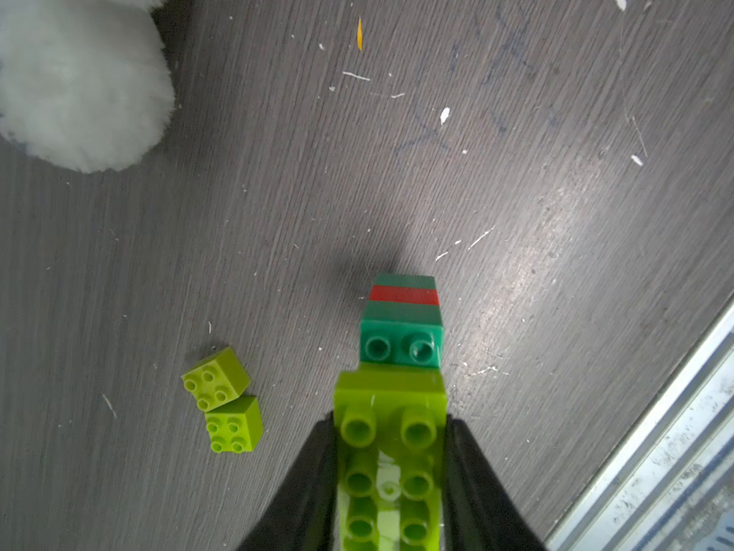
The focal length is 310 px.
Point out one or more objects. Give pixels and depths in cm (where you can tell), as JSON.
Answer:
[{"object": "long lime brick", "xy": [388, 482], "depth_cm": 7.3}, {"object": "green block", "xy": [403, 323]}]

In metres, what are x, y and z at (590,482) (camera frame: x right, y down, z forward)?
(0.174, 0.151, 0.235)

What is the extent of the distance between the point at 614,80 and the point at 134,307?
34.6 cm

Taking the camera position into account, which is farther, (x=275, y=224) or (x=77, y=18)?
(x=275, y=224)

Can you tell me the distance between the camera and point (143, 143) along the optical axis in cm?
16.9

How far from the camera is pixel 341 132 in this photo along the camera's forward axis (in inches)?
7.40

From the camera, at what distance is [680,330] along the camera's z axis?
19.3 centimetres

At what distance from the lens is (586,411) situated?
0.715ft

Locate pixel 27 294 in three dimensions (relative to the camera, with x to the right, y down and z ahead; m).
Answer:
(-0.259, 0.013, 0.252)

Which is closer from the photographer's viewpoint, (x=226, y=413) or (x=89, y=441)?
(x=226, y=413)

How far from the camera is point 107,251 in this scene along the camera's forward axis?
233mm

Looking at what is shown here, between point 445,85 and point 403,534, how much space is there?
19.2cm

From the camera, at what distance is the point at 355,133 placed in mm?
187

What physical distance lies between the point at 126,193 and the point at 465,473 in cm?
25.7

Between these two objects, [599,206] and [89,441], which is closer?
[599,206]

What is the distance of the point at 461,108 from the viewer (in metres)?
0.176

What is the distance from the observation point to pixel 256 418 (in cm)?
24.9

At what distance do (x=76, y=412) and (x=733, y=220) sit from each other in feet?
1.633
